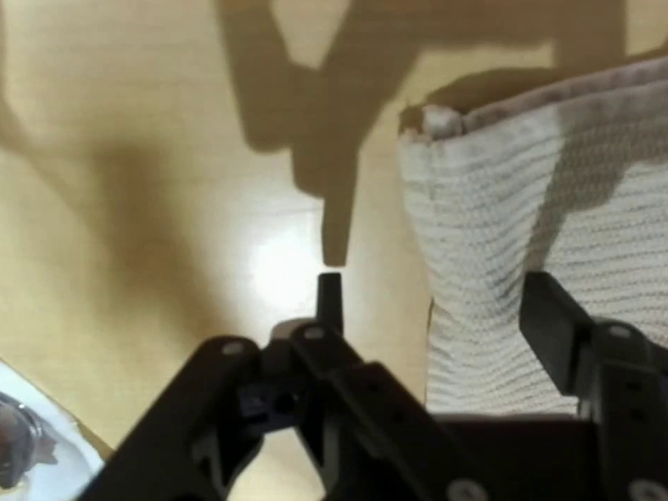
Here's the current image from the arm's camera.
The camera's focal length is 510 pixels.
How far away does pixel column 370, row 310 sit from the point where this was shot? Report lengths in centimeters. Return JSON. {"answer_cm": 19.6}
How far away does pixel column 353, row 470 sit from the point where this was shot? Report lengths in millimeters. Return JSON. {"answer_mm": 89}
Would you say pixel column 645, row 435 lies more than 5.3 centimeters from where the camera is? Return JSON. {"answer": true}
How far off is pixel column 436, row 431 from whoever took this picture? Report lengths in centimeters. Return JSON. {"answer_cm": 8.2}
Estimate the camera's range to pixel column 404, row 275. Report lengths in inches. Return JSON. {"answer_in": 7.3}
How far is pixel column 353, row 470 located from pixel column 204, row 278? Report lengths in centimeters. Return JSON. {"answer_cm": 11.2}
